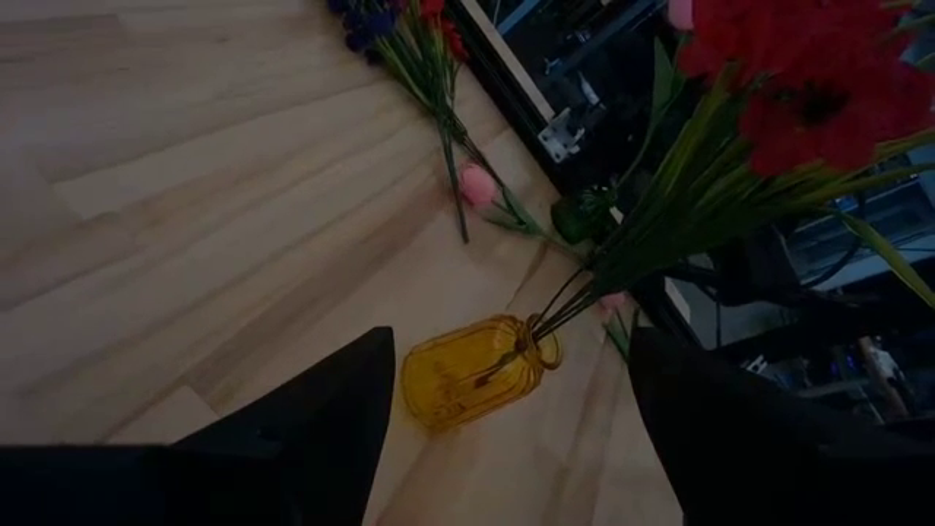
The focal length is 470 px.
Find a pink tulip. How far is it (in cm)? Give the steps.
Pixel: (478, 184)
Edge pixels: (461, 171), (492, 202)
Apparent span = √((492 − 461)² + (202 − 171)²) = 44 px
Physical span ≈ 4.9 cm
Depth = focal length × physical span ÷ apparent span = 470 × 4.9 ÷ 44 = 52.3 cm
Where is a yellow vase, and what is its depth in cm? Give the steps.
Pixel: (475, 367)
Edge pixels: (464, 327), (497, 408)
Apparent span = √((497 − 464)² + (408 − 327)²) = 87 px
Physical span ≈ 5.6 cm
Depth = focal length × physical span ÷ apparent span = 470 × 5.6 ÷ 87 = 30.3 cm
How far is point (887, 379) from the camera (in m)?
3.883
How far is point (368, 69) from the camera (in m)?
0.477
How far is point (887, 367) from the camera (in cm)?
400.9
